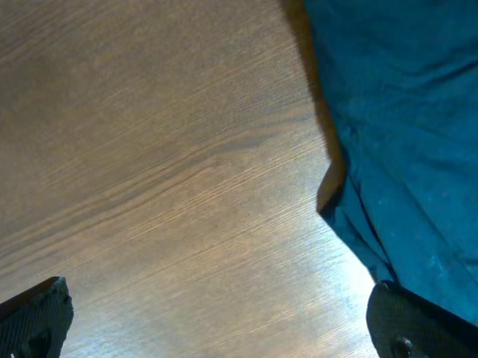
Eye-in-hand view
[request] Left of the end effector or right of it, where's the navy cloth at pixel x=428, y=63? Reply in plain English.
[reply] From the hand's current position, the navy cloth at pixel x=428, y=63 is to the right.
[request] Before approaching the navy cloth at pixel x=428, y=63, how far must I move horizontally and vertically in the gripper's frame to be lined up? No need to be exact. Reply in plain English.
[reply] The sideways and vertical offset from the gripper's axis to the navy cloth at pixel x=428, y=63 is 17 centimetres right and 5 centimetres up.
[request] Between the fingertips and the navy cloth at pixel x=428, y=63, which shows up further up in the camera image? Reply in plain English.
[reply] In the camera image, the navy cloth at pixel x=428, y=63 appears further up.
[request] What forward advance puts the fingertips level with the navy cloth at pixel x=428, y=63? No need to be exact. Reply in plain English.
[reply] Moving straight along its axis, the tool tip reaches the level of the navy cloth at pixel x=428, y=63 after 21 centimetres.
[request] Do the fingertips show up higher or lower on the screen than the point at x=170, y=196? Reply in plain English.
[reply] The fingertips are lower in the frame.
